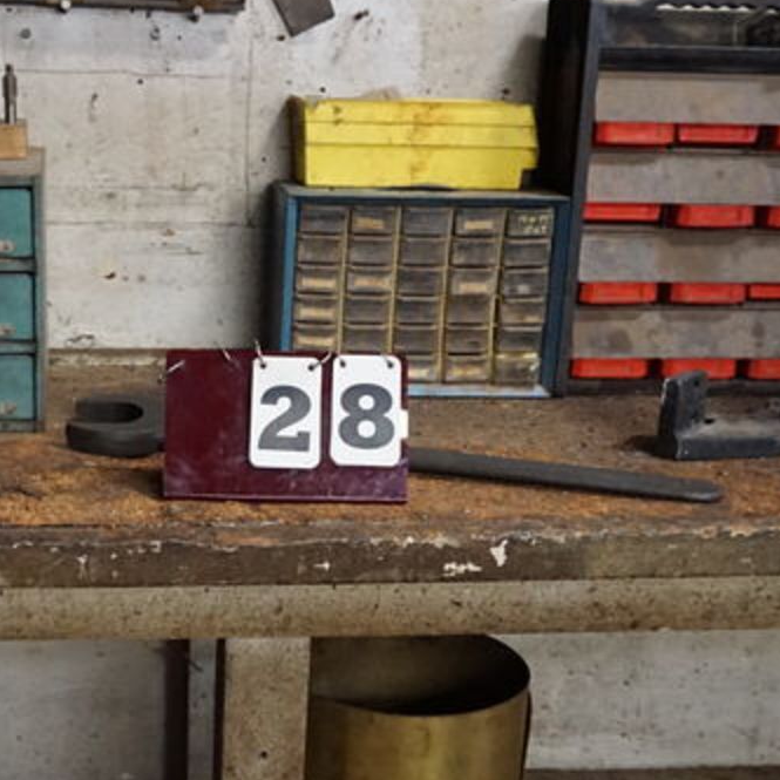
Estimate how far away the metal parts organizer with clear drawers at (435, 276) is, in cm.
178.0
